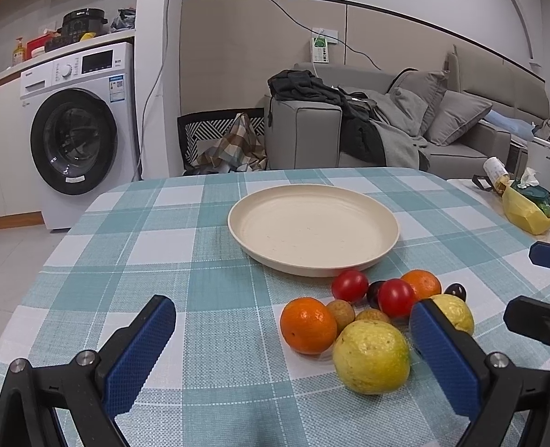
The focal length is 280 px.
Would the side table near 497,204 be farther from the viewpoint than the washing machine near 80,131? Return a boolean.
false

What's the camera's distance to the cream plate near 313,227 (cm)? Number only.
34.8

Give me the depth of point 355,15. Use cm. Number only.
140.1

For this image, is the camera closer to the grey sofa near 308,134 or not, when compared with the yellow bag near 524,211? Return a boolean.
false

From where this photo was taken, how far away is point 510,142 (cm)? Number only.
121.5

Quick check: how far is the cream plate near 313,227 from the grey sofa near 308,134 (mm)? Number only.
739

